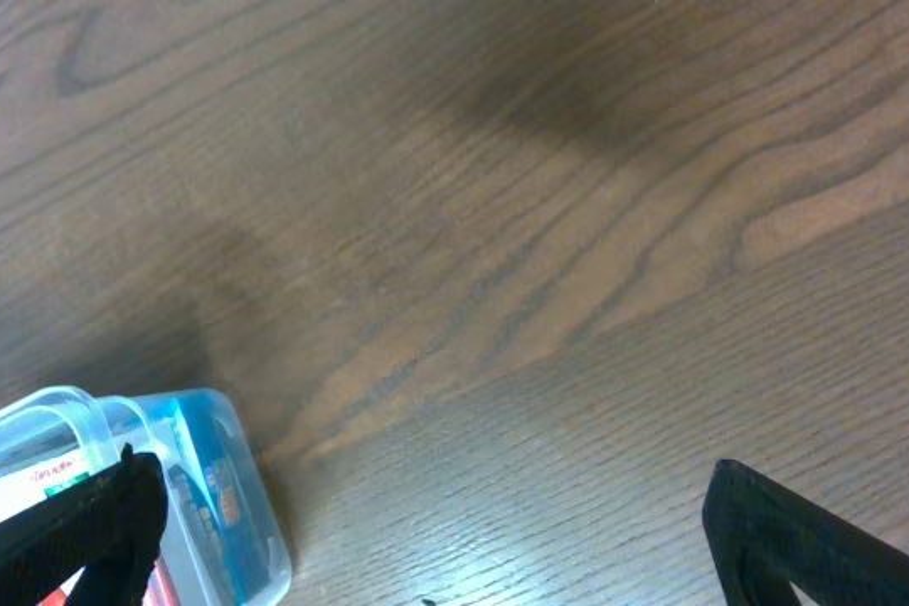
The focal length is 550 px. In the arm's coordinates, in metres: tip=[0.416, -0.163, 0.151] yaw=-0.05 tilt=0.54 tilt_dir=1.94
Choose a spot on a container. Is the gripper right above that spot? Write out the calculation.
Container: pixel (53, 438)
Spot straight below the gripper: (518, 398)
Error right in the image ≈ -0.180 m
Error up in the image ≈ -0.015 m
Image right, in the arm's axes = (cos(yaw), sin(yaw)) = (cos(-0.05), sin(-0.05)) = (0.999, -0.050)
Image up, in the arm's axes = (-sin(yaw), cos(yaw)) = (0.050, 0.999)
Move = error right × image right + error up × image up = -0.180 × (0.999, -0.050) + (-0.015) × (0.050, 0.999) = (-0.181, -0.006) m
Target = tip + move = (0.416, -0.163) + (-0.181, -0.006) = (0.235, -0.169) m
Distance to move = √((-0.181)² + (-0.006)²) = 0.181 m
Lined up (within 0.02 m)? 0.181 ≥ 0.02, so no
